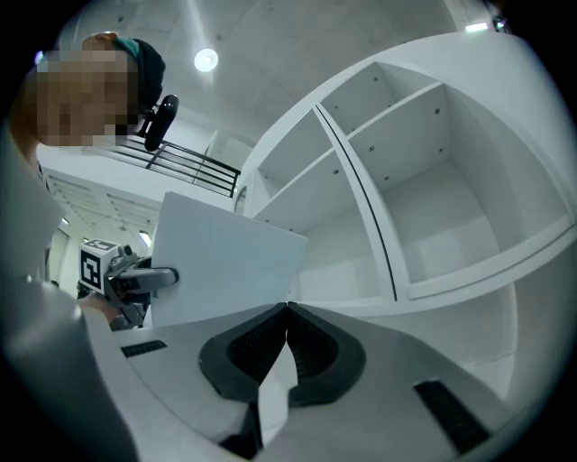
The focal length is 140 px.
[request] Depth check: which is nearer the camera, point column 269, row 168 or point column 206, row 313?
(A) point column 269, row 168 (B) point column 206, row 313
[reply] B
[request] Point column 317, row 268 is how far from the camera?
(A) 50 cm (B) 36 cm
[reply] A
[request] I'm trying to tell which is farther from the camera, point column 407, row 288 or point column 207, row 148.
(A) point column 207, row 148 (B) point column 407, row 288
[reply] A
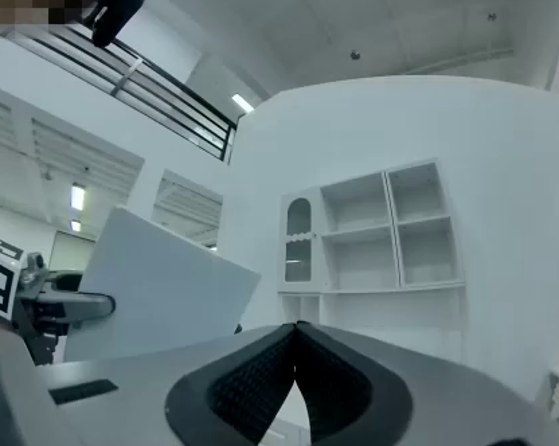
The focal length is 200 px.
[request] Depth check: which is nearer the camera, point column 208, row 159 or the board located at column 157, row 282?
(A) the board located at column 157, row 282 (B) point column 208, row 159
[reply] A
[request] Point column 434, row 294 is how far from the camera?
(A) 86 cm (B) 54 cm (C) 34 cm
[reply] A
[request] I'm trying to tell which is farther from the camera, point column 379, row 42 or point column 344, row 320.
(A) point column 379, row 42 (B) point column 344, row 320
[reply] A
